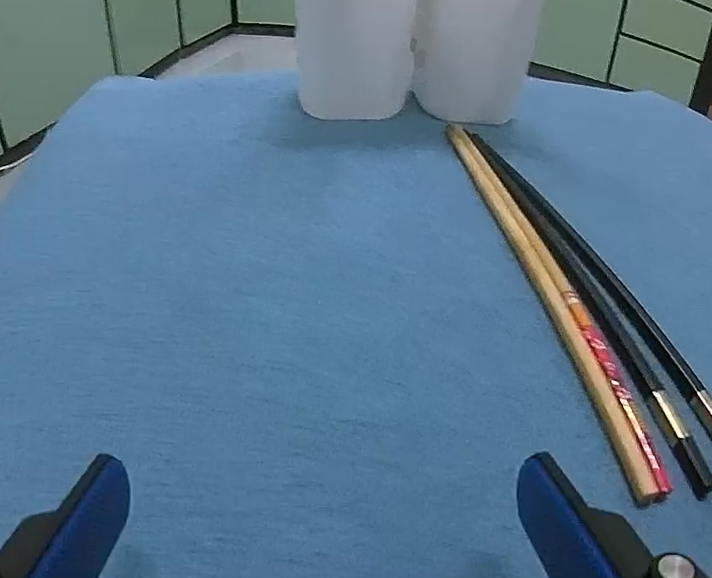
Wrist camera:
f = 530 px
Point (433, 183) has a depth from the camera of 26 centimeters.
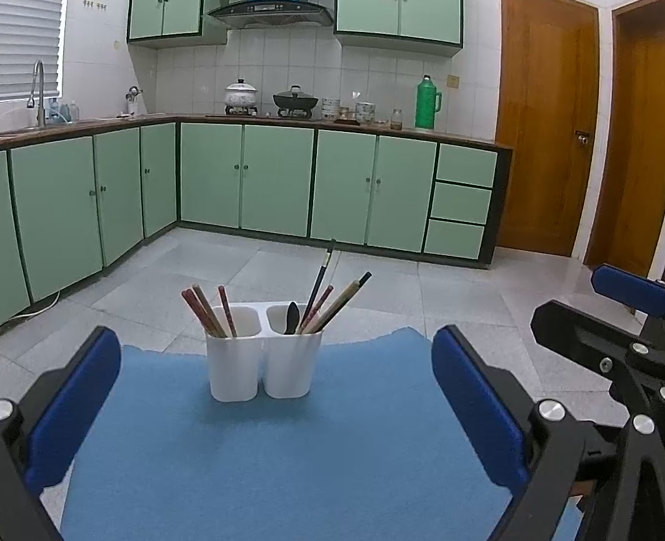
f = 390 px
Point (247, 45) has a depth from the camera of 252 centimeters.
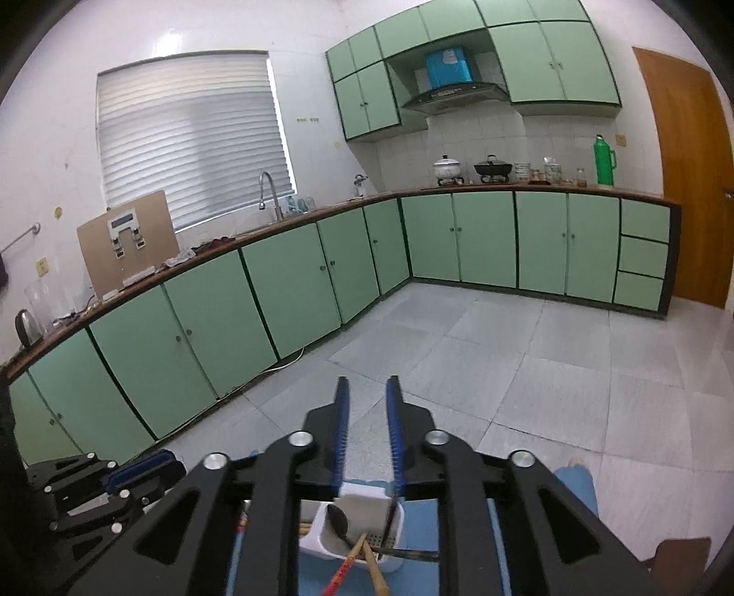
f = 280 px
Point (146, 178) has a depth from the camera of 122 centimeters.
